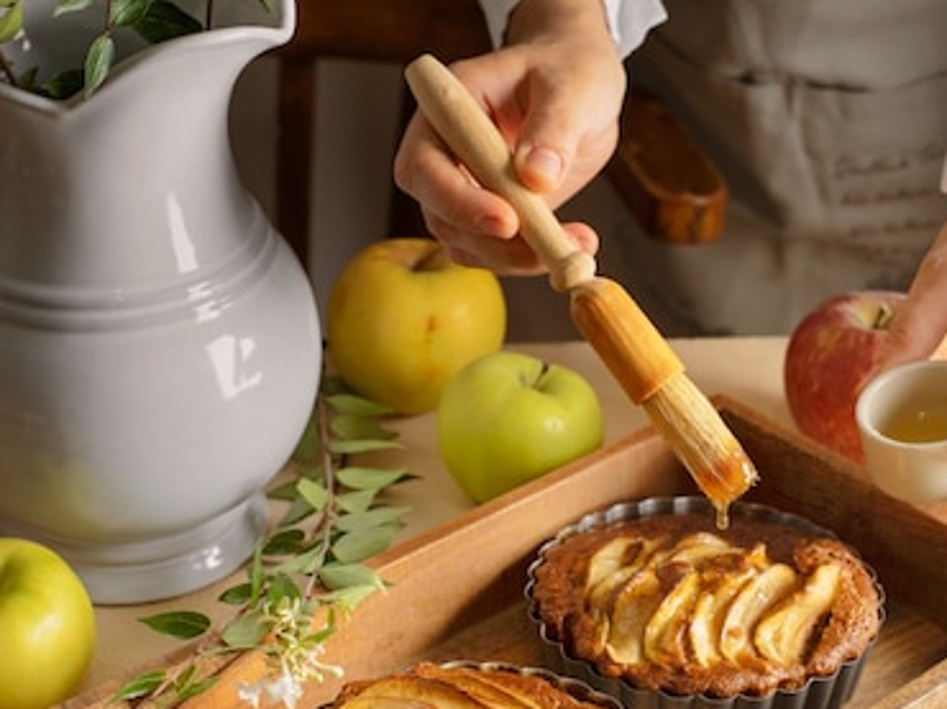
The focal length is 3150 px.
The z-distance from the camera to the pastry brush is 1025 mm.
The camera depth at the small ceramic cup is 1138 mm.
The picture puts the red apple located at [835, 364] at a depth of 1214 mm.
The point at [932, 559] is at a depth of 1125 mm.
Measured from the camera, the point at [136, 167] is 1041 mm away.
